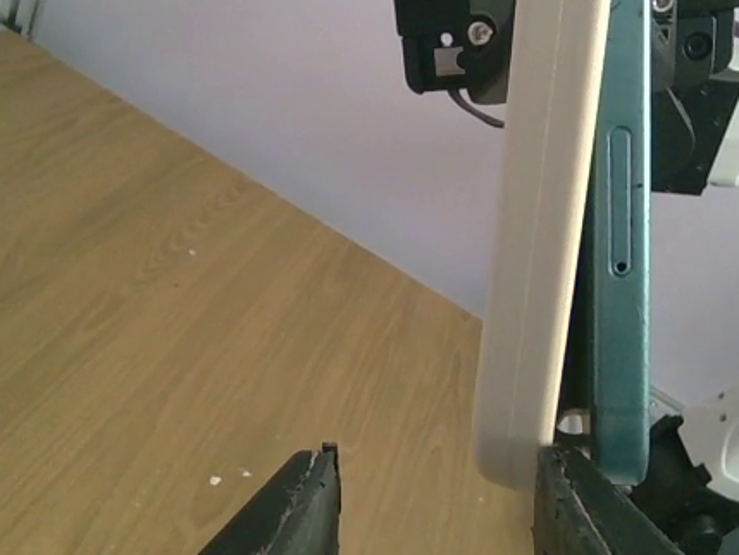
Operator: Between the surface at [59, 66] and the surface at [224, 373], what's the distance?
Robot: Close to 41.0 cm.
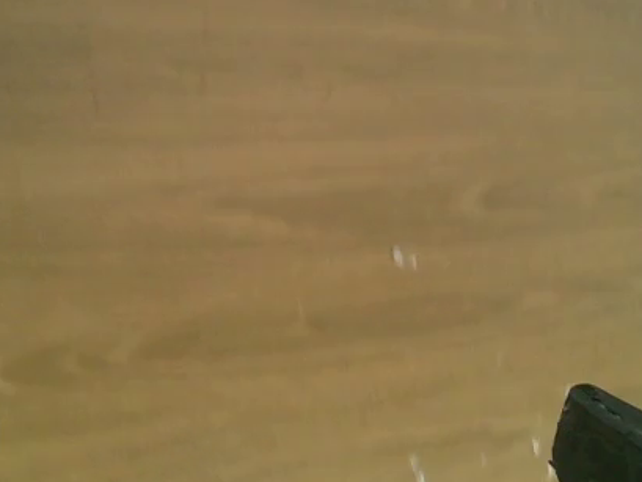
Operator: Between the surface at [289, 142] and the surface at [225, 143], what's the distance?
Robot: Close to 4.2 cm.
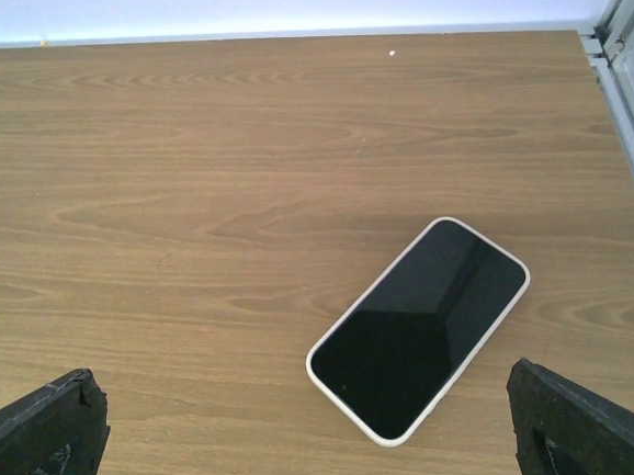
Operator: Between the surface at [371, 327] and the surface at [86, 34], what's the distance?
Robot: Close to 48.7 cm.
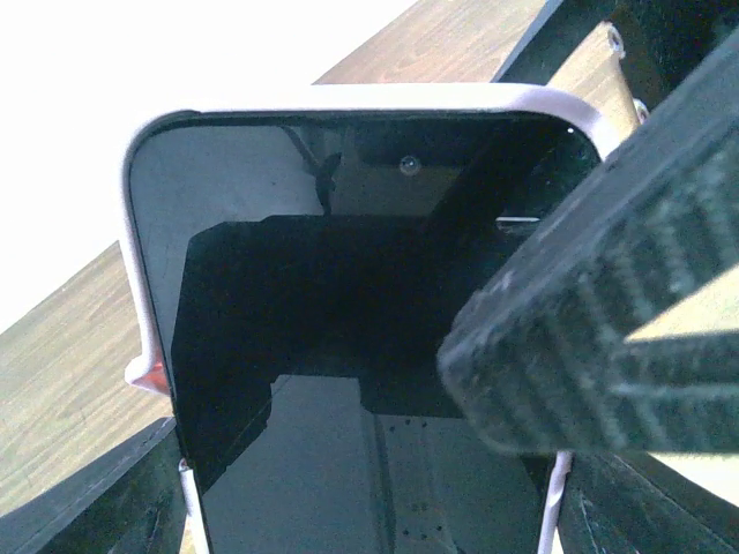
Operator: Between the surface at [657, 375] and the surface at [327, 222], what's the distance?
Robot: Close to 4.4 cm.
